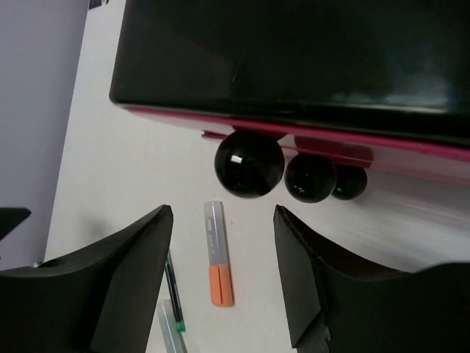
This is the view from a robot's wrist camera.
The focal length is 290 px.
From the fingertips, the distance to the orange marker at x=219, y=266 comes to 18.8 cm.
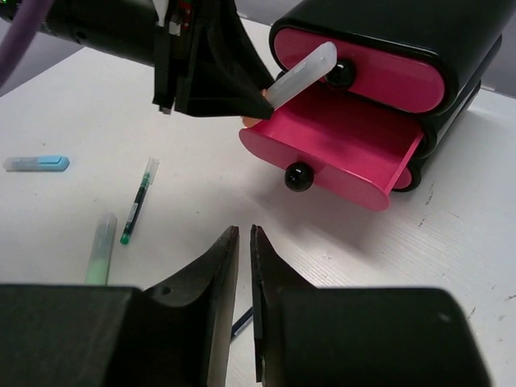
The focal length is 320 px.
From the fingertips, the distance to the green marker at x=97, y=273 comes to 30.1 cm.
